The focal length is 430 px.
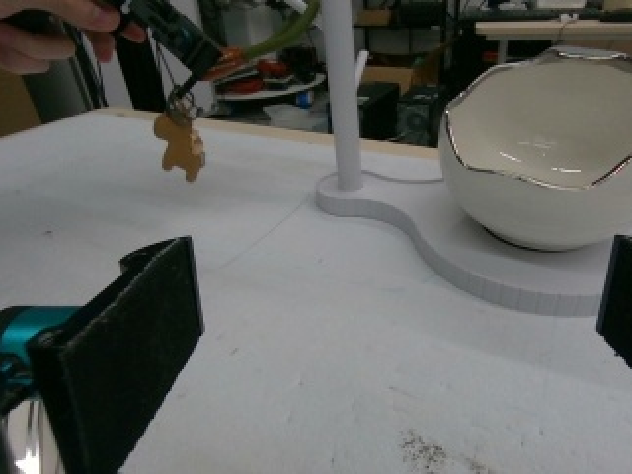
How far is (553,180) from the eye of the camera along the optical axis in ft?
0.922

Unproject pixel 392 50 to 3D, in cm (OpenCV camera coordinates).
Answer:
(55.4, -135.1, 305.8)

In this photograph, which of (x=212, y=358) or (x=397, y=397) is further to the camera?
(x=212, y=358)

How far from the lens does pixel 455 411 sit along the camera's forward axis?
0.604ft

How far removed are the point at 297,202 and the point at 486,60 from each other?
8.082 feet

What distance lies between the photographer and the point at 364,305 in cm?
25.0

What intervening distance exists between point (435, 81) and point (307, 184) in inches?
101.14

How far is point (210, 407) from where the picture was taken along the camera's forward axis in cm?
20.2

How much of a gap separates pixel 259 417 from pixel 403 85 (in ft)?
7.978

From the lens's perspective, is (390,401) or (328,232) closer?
(390,401)

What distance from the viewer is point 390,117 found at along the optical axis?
1.843 metres

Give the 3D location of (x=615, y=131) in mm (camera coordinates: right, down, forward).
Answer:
(201, -71, 269)

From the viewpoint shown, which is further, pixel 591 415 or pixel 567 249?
pixel 567 249

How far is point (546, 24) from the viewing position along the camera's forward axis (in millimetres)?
1177

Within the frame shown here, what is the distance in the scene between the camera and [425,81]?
2.538 meters

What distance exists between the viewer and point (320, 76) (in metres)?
3.161

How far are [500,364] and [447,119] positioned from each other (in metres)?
0.146

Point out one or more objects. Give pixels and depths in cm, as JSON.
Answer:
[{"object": "tan figure-shaped charm", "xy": [180, 147], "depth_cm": 32.3}]
